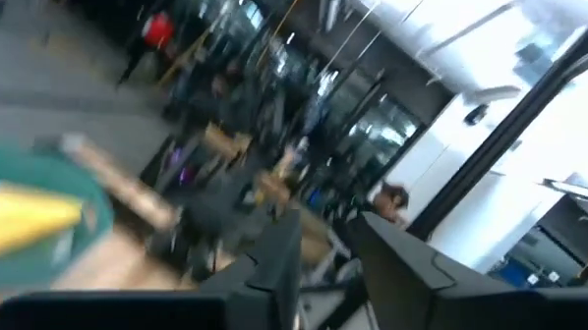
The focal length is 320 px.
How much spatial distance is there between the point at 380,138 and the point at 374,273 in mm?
4638

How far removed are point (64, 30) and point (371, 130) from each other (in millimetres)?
4451

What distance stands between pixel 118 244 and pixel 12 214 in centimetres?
24.9

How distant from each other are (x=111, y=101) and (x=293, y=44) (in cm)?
234.7

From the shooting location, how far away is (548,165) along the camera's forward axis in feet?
10.973

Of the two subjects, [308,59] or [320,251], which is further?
[308,59]

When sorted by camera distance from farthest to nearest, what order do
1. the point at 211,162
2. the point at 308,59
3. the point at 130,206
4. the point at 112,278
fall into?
the point at 308,59, the point at 211,162, the point at 130,206, the point at 112,278

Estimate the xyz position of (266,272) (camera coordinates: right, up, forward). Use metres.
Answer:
(-0.005, -0.022, 0.064)

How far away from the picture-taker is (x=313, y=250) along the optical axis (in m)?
2.126

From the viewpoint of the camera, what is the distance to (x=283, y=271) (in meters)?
0.066

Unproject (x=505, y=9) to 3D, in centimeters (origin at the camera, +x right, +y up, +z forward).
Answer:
(183.9, 135.2, 269.3)

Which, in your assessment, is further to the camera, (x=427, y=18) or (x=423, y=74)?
(x=423, y=74)

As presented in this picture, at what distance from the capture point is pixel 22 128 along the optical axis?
2.179 meters

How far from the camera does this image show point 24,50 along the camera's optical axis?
123.16 inches

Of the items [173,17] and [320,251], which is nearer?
[320,251]

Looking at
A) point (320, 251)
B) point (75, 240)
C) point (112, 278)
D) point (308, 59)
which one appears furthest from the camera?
point (308, 59)

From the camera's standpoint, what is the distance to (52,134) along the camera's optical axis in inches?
92.36

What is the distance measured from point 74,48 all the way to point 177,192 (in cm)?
302.7

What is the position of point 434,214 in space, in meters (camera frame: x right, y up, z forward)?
(0.284, -0.101, 0.633)

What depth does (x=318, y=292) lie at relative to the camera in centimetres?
67.6

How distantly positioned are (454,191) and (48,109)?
10.032 feet

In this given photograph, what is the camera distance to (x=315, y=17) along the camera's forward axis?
4285 mm

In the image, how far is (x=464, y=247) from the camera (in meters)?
4.056
